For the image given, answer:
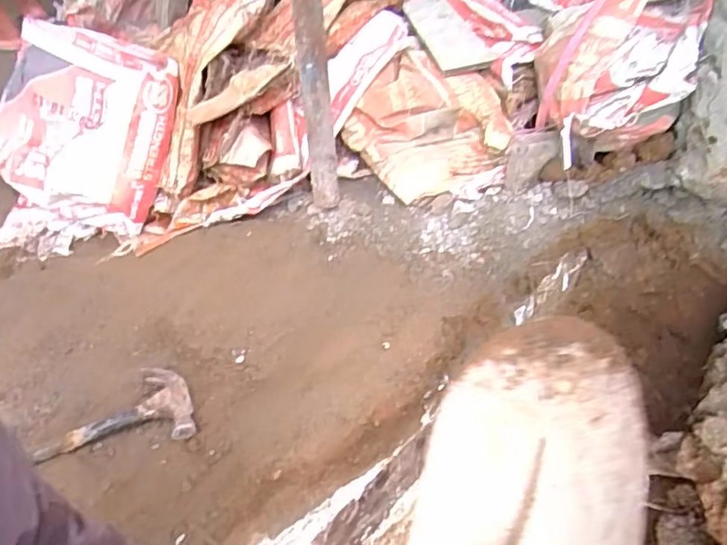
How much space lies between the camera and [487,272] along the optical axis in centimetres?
93.8

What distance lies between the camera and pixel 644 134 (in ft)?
3.453

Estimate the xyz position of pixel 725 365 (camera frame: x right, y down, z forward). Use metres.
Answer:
(0.491, 0.126, 0.787)

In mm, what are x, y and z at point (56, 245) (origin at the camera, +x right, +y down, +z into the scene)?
(-660, -57, 1250)

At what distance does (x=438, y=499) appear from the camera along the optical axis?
0.584 meters

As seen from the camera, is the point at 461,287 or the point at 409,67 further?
the point at 409,67

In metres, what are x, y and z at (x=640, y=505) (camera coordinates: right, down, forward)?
(0.214, 0.180, 0.450)

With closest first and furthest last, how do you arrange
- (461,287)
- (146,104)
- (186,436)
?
(186,436)
(461,287)
(146,104)

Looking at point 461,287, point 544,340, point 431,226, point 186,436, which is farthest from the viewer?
point 431,226

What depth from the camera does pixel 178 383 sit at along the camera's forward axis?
81.6 centimetres

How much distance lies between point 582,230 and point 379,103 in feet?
1.451

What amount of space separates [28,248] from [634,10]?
1.268 m

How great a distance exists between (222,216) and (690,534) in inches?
36.37

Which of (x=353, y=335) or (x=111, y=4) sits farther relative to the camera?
(x=111, y=4)

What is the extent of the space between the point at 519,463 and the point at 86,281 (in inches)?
36.16

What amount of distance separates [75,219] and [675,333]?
4.192 feet

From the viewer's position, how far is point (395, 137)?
3.544 ft

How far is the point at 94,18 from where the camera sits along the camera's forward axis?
1733mm

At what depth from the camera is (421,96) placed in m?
1.086

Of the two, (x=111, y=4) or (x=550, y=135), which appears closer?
(x=550, y=135)

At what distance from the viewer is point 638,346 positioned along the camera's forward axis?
123.0cm

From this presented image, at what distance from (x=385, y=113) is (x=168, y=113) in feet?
1.375

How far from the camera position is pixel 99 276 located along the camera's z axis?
44.97 inches
